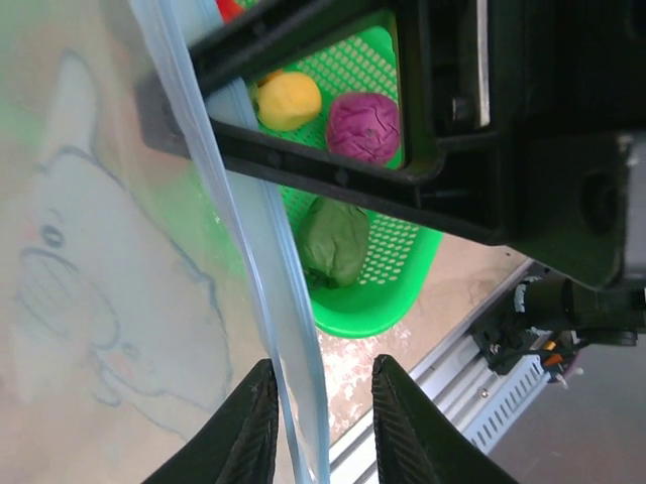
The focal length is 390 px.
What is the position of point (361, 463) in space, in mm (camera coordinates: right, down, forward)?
(40, 211, 367)

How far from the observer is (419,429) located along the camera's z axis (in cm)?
6.4

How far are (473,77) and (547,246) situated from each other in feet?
0.103

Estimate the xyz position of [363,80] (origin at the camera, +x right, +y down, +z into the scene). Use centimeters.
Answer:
(4.5, -15.9, 39.2)

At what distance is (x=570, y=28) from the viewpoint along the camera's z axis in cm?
6.2

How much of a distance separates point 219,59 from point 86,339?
286 mm

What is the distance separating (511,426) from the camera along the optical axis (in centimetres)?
44.6

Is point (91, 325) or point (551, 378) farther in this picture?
point (551, 378)

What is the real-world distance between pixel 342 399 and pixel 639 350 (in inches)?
19.14

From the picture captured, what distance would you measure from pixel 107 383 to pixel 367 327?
0.666ft

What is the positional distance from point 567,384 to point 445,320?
0.207 m

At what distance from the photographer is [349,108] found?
368 mm

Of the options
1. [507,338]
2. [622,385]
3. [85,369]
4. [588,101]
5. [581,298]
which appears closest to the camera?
[588,101]

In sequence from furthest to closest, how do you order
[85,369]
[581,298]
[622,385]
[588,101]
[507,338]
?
[622,385] > [507,338] > [581,298] > [85,369] > [588,101]

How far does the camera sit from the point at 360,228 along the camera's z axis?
0.351 meters

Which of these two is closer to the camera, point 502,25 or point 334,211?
point 502,25

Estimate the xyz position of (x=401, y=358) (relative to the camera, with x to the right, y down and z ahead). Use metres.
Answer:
(0.085, 0.123, 0.406)

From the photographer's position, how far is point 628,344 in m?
0.369

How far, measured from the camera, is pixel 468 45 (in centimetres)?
6.7

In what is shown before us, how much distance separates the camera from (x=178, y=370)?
0.311m

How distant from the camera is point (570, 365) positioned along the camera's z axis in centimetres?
49.5

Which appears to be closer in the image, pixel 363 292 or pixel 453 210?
pixel 453 210
